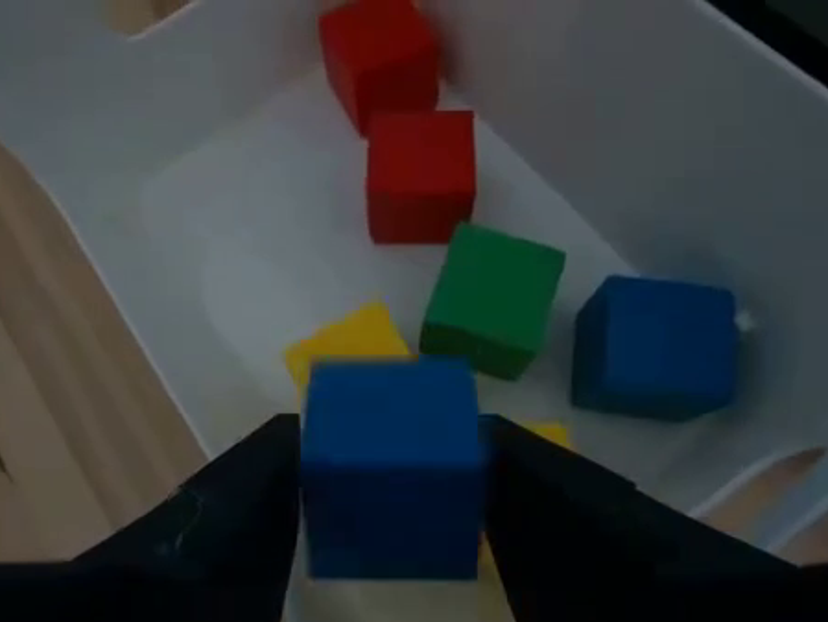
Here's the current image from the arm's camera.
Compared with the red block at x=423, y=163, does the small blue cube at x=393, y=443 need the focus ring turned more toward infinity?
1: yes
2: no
2: no
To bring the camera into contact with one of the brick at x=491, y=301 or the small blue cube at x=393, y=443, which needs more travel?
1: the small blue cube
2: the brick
2: the brick
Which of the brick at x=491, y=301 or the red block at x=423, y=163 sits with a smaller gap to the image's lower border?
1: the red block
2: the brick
2: the brick
